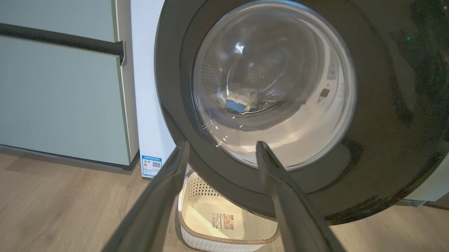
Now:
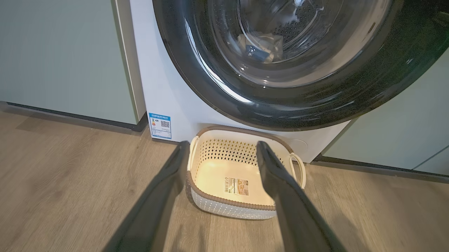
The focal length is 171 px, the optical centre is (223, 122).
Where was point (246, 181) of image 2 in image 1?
[231, 216]
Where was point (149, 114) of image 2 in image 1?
[142, 156]
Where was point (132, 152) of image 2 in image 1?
[123, 191]
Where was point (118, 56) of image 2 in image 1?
[118, 109]
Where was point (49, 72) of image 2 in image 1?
[51, 120]
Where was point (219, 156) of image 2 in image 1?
[205, 193]
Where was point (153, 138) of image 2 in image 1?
[144, 177]
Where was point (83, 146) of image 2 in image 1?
[74, 187]
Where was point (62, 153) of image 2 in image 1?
[53, 195]
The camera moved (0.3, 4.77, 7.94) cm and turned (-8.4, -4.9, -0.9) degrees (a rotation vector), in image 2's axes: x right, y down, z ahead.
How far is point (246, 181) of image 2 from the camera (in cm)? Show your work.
In image 1: (231, 216)
Lens distortion: small
With the camera's turn undone = (231, 216) rotated by (8.4, 4.9, 0.9) degrees = (244, 186)
Disparity in y = 186 - 181 = 5 px, too small to triangulate
Estimated depth ~ 54.9 cm
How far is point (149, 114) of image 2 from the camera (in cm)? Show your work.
In image 1: (142, 156)
Lens distortion: small
With the camera's turn undone = (142, 156) rotated by (8.4, 4.9, 0.9) degrees = (160, 129)
Disparity in y = 129 - 114 = 15 px
Pixels from centre = 129 - 122 = 7 px
Depth = (focal length * move down - pixels from centre * move ahead) / disparity = (171 * 4.77 - 7 * 7.94) / 15 = (815.67 - 55.58) / 15 = 760.09 / 15 = 50.7 cm
